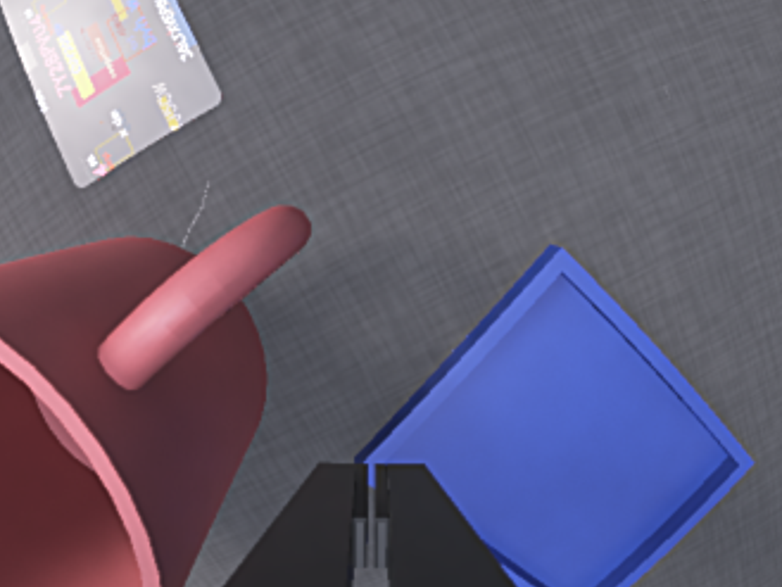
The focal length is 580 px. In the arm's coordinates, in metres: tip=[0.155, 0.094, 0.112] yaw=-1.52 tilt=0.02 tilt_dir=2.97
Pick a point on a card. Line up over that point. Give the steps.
Card: pixel (105, 41)
Going straight down, the gripper lands at: (373, 365)
Offset right in the picture ~ -0.082 m
Offset up in the picture ~ 0.101 m
Picture right, in the arm's axes = (cos(yaw), sin(yaw)) = (cos(-1.52), sin(-1.52)) = (0.051, -0.999)
Picture up, in the arm's axes = (-sin(yaw), cos(yaw)) = (0.999, 0.051)
Move = offset right * picture right + offset up * picture up = -0.082 * (0.051, -0.999) + 0.101 * (0.999, 0.051) = (0.097, 0.087) m
New position = tip + move = (0.155, 0.094) + (0.097, 0.087) = (0.252, 0.181) m
Distance to move = sqrt(0.097**2 + 0.087**2) = 0.130 m
Lined up already (within 0.02 m)? 0.130 >= 0.02, so no
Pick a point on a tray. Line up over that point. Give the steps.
Tray: pixel (566, 440)
Going straight down, the gripper lands at: (373, 365)
Offset right in the picture ~ 0.063 m
Offset up in the picture ~ -0.024 m
Picture right, in the arm's axes = (cos(yaw), sin(yaw)) = (cos(-1.52), sin(-1.52)) = (0.051, -0.999)
Picture up, in the arm's axes = (-sin(yaw), cos(yaw)) = (0.999, 0.051)
Move = offset right * picture right + offset up * picture up = 0.063 * (0.051, -0.999) + (-0.024) * (0.999, 0.051) = (-0.021, -0.064) m
New position = tip + move = (0.155, 0.094) + (-0.021, -0.064) = (0.134, 0.030) m
Distance to move = sqrt((-0.021)**2 + (-0.064)**2) = 0.067 m
Lined up already (within 0.02 m)? 0.067 >= 0.02, so no
